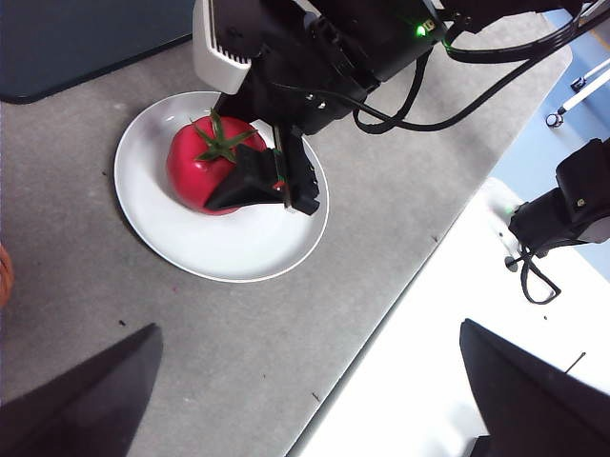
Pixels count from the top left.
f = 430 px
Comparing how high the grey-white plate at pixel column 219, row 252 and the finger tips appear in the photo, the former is higher.
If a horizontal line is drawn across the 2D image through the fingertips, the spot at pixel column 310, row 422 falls below it.
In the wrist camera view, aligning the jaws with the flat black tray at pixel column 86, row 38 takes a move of 20.3 cm left and 9.5 cm up.
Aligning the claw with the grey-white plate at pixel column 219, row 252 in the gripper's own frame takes 7.8 cm left and 7.4 cm down.
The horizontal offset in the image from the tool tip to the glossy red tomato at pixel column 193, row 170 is 9.1 cm left.
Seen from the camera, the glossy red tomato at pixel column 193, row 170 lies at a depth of 32.9 cm.
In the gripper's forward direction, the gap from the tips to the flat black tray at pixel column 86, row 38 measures 32.0 cm.
